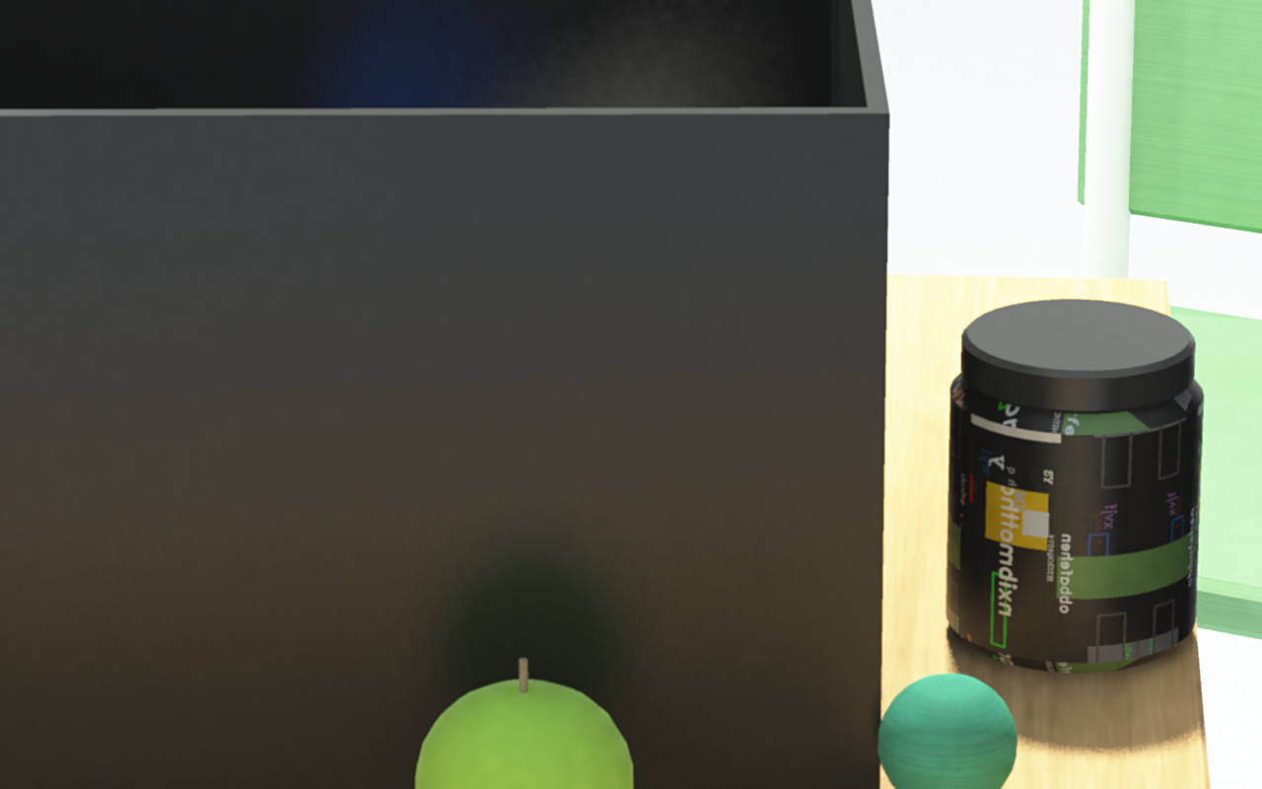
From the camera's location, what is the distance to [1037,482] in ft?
5.342

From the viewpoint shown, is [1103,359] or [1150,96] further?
[1150,96]

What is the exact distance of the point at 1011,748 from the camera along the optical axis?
1.536 metres

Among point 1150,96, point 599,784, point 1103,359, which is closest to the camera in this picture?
point 599,784

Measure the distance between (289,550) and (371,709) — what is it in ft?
0.189

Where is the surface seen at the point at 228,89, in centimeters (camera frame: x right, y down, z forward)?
(-14.3, -10.8, 179.1)

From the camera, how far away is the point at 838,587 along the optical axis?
5.047ft

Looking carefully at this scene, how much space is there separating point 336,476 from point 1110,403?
261 millimetres

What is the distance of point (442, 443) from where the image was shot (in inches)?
59.95

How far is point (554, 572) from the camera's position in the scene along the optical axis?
1537mm

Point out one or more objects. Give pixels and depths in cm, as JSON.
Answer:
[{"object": "ball", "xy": [947, 736], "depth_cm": 152.6}]

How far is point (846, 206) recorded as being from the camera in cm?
149.7

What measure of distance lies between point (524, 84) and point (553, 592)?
0.996 ft

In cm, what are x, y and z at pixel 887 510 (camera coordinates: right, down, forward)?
(9.1, 4.1, 179.5)

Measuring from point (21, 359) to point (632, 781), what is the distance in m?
0.223

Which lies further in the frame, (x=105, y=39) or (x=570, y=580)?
(x=105, y=39)

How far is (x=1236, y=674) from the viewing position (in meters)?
3.719

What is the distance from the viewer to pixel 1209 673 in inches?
146.51
